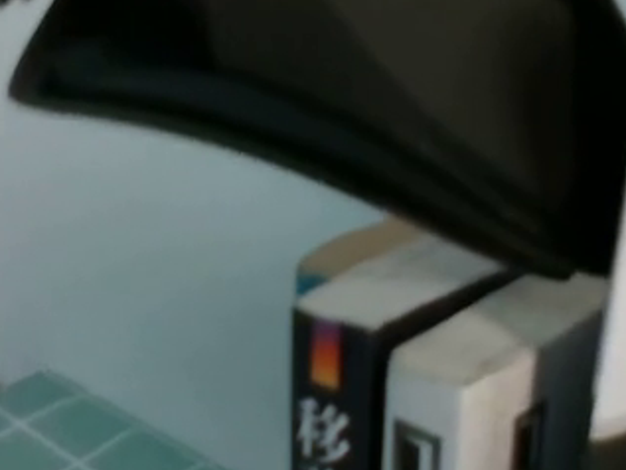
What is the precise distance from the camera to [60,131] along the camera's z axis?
2.128ft

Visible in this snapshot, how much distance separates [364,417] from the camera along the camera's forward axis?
15.6 centimetres

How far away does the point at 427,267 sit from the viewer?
0.17 m

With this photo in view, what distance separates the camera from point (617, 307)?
138 millimetres

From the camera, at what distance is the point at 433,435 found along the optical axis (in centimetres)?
14.9

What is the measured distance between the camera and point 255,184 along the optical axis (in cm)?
56.0

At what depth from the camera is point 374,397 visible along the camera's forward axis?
0.509 feet

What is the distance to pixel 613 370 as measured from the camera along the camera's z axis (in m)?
0.14
